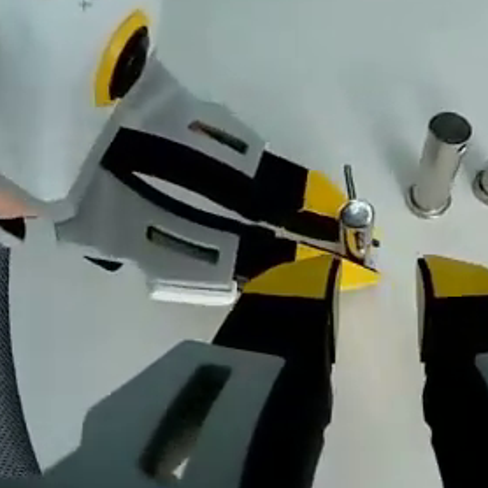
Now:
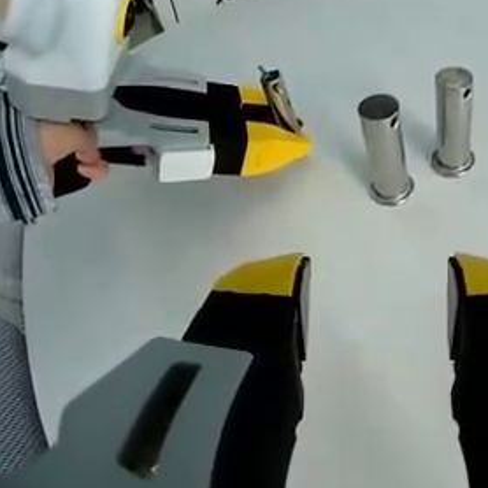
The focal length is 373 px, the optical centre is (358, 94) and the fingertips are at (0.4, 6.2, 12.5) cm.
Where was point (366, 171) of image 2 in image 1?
[408, 175]
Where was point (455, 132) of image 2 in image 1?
out of view
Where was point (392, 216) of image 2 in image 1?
[422, 228]
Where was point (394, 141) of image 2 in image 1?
[453, 163]
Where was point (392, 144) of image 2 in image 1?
[449, 165]
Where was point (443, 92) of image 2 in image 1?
out of view
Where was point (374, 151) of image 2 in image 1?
[429, 167]
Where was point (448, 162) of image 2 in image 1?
out of view
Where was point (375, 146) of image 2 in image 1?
[433, 163]
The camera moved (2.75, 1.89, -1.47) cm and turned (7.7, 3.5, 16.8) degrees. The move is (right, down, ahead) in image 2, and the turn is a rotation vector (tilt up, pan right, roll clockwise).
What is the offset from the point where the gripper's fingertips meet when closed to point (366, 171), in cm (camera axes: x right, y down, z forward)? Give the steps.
Same point in image 1: (408, 175)
Lens distortion: small
Without the rotation = (408, 175) rotated by (-7.7, -3.5, -16.8) degrees = (416, 212)
Shift in x = 416 - 366 = 50 px
Pixels from centre = 416 - 358 = 58 px
Depth = (focal length × move right - pixels from centre × move ahead) / shift = (373 × 2.75 - 58 × (-1.47)) / 50 = (1025.75 - (-85.26)) / 50 = 1111.01 / 50 = 22.2 cm
Right of the camera = (x - centre x) × depth / focal length = (366 - 358) × 22.2 / 373 = 0.5 cm
Down from the camera = (y - centre y) × depth / focal length = (171 - 94) × 22.2 / 373 = 4.6 cm
Offset = (right, down, depth) - fingertips = (0.5, 4.6, 22.2) - (0.4, 6.2, 12.5) = (0.1, -1.6, 9.7) cm
Between the fingers? no
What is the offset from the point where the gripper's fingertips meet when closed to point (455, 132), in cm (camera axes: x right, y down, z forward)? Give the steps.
Same point in image 1: out of view, so can't triangulate
Depth by eye ≈ 19.7 cm
Right of the camera ≈ 5.3 cm
Down from the camera ≈ 2.1 cm
Offset = (right, down, depth) - fingertips = (5.3, 2.1, 19.7) - (0.4, 6.2, 12.5) = (4.9, -4.1, 7.2) cm
Between the fingers? no
